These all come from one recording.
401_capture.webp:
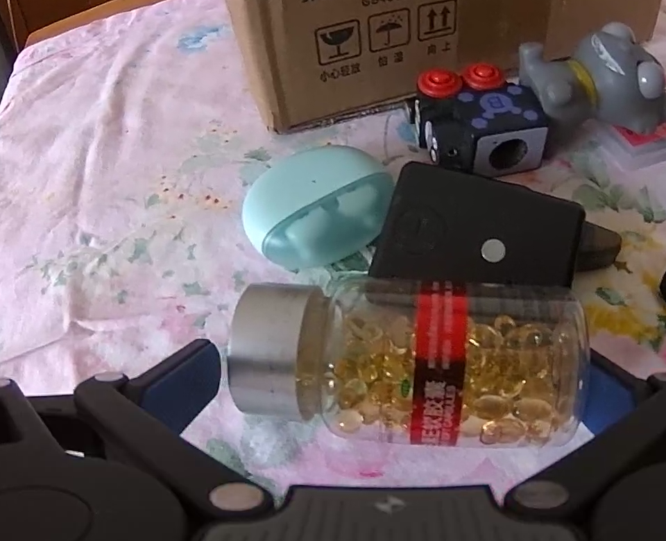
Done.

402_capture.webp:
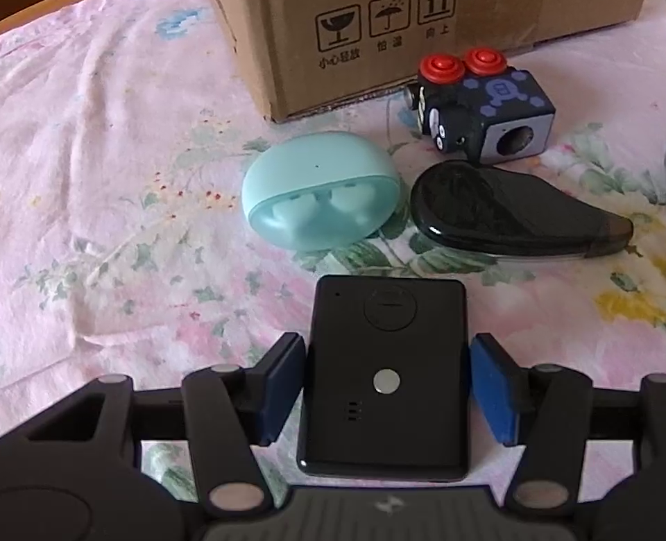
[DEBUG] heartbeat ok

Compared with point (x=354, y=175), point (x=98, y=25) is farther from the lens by 12.1 centimetres.
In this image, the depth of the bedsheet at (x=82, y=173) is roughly 22.3 centimetres.
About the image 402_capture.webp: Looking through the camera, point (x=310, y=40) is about 19.6 centimetres away.
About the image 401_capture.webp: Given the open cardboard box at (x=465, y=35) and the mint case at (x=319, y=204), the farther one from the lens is the open cardboard box.
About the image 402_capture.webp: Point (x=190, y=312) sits 18.0 centimetres from the camera.
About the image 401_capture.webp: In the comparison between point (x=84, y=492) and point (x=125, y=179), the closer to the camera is point (x=84, y=492).
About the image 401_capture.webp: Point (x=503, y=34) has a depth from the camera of 22.7 centimetres.
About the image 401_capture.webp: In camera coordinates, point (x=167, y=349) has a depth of 17.7 centimetres.
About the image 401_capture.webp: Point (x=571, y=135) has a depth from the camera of 20.9 centimetres.
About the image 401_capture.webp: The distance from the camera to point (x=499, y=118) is 19.2 centimetres.
